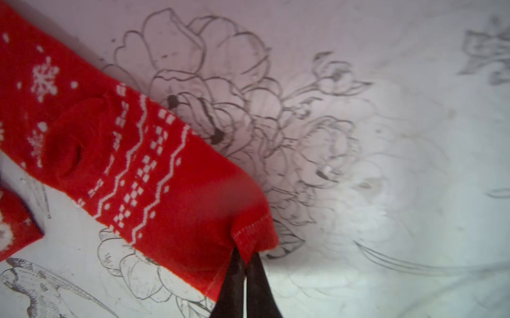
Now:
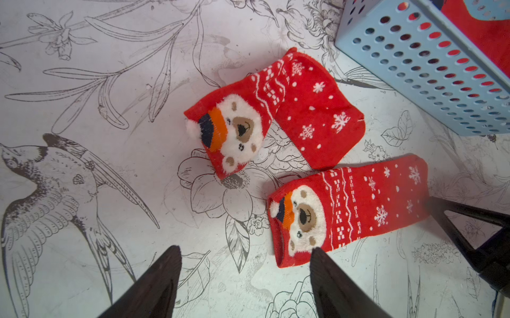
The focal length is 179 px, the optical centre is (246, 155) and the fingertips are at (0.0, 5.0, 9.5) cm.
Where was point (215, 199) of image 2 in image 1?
[152, 281]
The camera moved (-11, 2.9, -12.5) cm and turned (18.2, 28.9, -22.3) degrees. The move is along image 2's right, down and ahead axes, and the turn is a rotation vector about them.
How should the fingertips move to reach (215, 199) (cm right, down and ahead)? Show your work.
In image 1: (152, 281)
Lens distortion: small
With the camera's turn undone = (152, 281) rotated by (-18.2, -28.9, 22.3) degrees = (-344, 459)
Disparity in x = -344 − 215 = -559 px
Pixels from centre = -344 − 246 = -590 px
Depth = (focal length × move right − pixels from centre × move ahead) ÷ disparity = (179 × (-11) − (-590) × (-12.5)) ÷ (-559) = (-1969 − 7375) ÷ (-559) = -9344 ÷ (-559) = 16.7 cm
Right of the camera ≈ -2.9 cm
Down from the camera ≈ 3.8 cm
Offset = (right, down, depth) − fingertips = (-2.9, 3.8, 16.7) − (0.0, 5.0, 9.5) = (-2.9, -1.2, 7.2) cm
Between the fingers? no
